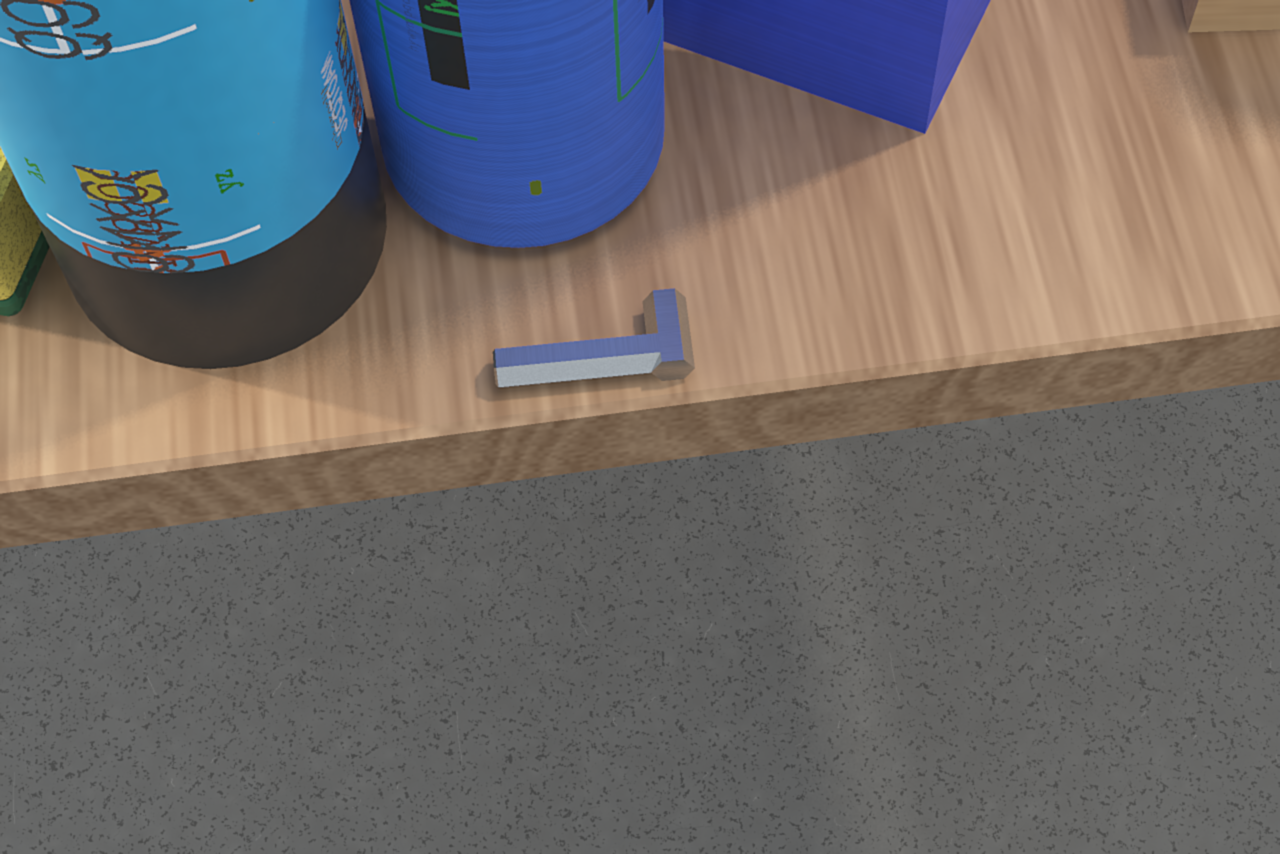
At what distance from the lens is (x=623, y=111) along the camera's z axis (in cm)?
44.4

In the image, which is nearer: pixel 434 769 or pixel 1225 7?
pixel 1225 7

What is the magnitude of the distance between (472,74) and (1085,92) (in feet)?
0.536

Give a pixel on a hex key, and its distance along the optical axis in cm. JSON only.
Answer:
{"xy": [609, 354], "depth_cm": 45.3}

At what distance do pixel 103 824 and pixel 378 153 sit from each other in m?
0.782

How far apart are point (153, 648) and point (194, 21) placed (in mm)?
908

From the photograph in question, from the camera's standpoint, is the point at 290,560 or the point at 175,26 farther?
the point at 290,560

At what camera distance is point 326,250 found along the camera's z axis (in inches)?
17.57

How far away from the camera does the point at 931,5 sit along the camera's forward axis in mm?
452

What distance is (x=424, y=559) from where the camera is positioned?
1.250m

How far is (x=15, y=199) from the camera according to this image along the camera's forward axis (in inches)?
17.96

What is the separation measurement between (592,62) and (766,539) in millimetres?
848

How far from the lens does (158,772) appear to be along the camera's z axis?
1187mm

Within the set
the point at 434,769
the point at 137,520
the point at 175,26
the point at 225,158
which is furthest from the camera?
the point at 434,769

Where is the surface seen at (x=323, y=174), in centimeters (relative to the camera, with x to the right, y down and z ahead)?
(-6.6, -5.3, 42.8)

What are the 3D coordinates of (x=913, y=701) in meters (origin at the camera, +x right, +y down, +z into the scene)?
(0.160, 0.161, 1.200)

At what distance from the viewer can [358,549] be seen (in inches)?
49.36

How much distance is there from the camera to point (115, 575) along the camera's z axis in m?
1.248
